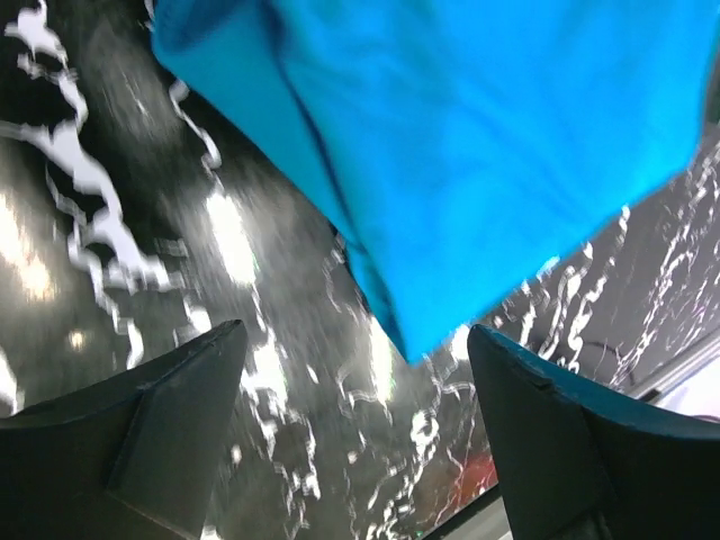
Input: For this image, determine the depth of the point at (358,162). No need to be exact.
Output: 6 in
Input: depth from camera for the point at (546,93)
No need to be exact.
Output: 7 in
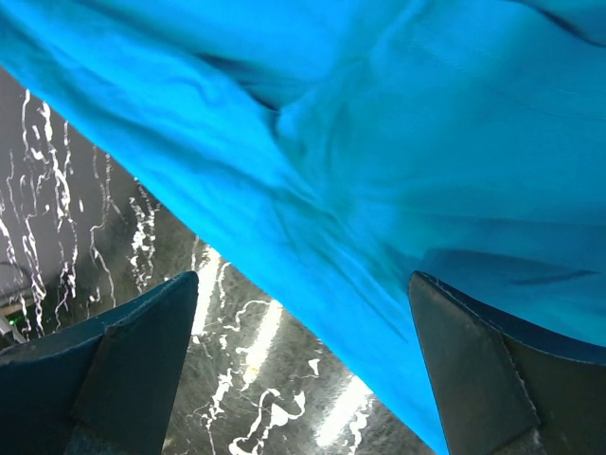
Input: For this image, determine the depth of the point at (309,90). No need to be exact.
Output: 6 in
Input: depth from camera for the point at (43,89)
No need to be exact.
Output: 10 in
